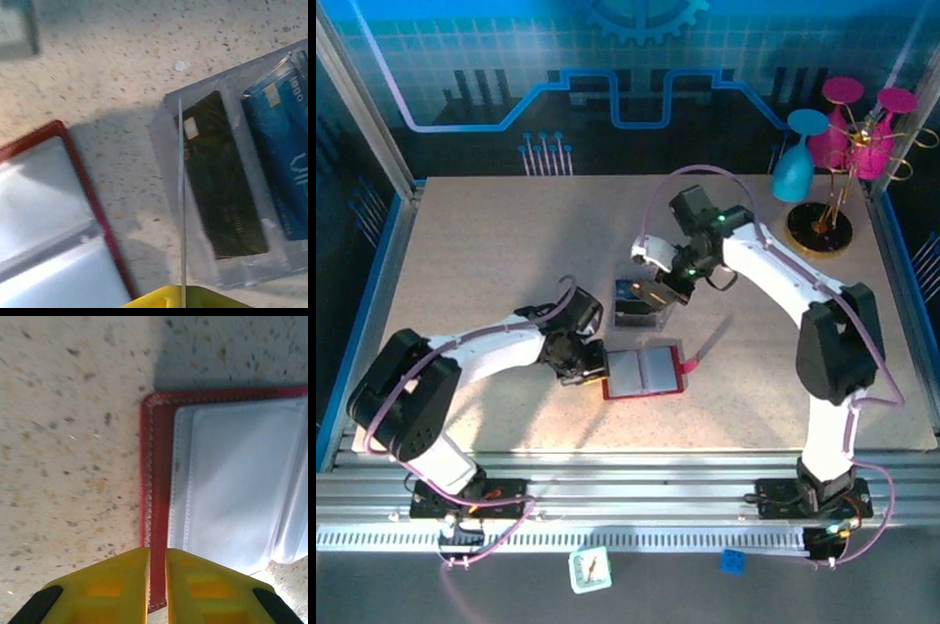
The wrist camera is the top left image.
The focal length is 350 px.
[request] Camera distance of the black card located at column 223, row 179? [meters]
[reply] Roughly 0.183 m.
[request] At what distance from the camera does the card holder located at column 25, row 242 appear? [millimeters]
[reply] 222 mm.
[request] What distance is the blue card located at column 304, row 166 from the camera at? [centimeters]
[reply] The depth is 16.4 cm.
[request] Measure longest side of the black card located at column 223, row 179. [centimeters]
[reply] That's around 8.3 cm.
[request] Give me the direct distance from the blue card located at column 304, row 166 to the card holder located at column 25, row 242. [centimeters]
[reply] I'd say 17.3 cm.
